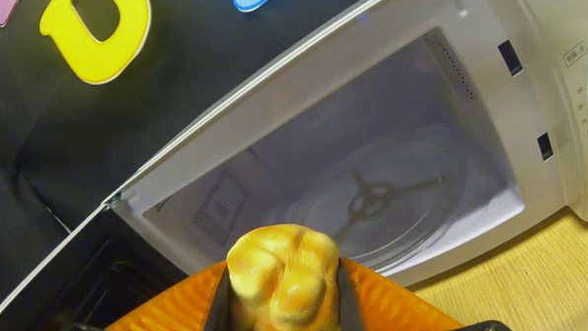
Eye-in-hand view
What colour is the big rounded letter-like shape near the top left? The shape is bright yellow.
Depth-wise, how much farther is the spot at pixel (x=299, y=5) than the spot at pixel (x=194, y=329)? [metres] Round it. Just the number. 0.38
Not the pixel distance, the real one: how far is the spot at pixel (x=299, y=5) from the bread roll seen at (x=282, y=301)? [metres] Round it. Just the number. 0.50
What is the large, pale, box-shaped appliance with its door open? It is a microwave oven.
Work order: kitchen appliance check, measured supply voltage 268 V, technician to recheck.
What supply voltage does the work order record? 268 V
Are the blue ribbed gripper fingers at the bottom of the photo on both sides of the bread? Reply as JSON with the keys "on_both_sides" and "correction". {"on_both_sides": true, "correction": "The ribbed gripper fingers are orange, not blue."}
